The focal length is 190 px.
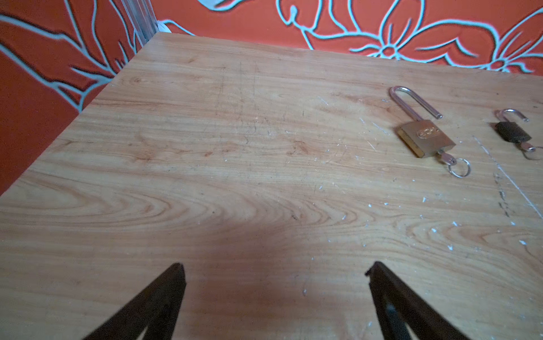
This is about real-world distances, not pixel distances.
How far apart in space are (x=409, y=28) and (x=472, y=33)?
12.0 cm

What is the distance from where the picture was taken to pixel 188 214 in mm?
184

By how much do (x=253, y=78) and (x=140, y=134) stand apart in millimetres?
182

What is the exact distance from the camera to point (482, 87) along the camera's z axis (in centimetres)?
34.7

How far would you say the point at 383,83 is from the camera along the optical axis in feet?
1.092

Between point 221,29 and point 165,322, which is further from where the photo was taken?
point 221,29

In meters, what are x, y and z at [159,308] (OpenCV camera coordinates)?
(-0.048, 0.056, 0.078)

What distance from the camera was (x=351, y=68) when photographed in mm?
352

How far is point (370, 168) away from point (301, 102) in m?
0.135

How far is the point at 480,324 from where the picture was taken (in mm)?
151

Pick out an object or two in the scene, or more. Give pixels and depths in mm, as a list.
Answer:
- brass padlock (426, 138): 244 mm

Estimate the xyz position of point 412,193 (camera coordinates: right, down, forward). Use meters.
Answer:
(0.154, 0.032, 0.214)

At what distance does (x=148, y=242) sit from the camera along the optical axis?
16.8 cm

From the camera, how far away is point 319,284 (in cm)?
15.9

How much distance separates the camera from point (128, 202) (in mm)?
187

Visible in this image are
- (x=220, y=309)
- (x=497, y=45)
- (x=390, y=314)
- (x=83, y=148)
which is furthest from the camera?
(x=497, y=45)

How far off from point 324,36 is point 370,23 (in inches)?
3.45

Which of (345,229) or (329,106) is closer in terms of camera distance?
(345,229)
